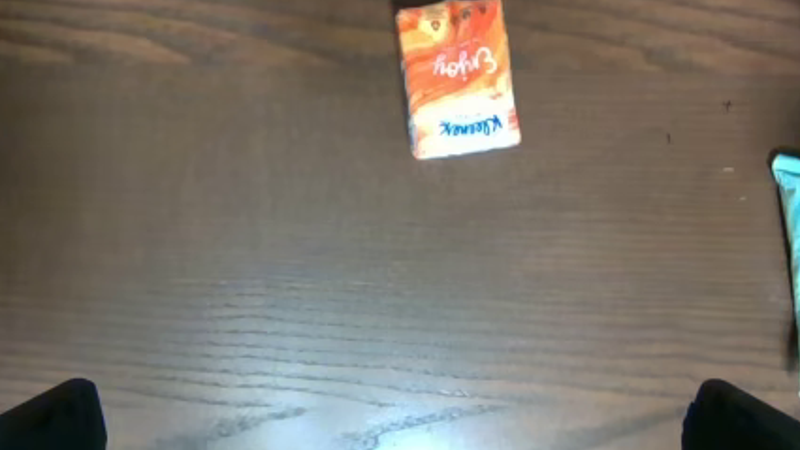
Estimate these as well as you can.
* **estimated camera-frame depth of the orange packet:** 11.6 inches
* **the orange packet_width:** 2.0 inches
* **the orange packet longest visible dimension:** 2.9 inches
